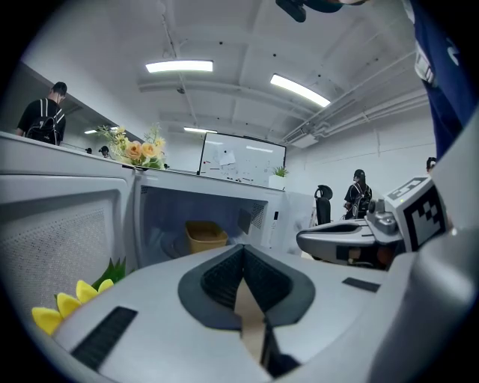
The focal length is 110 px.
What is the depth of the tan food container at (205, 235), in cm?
36.5
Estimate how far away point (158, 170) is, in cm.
18.3
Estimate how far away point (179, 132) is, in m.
4.26
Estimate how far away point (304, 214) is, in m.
0.28
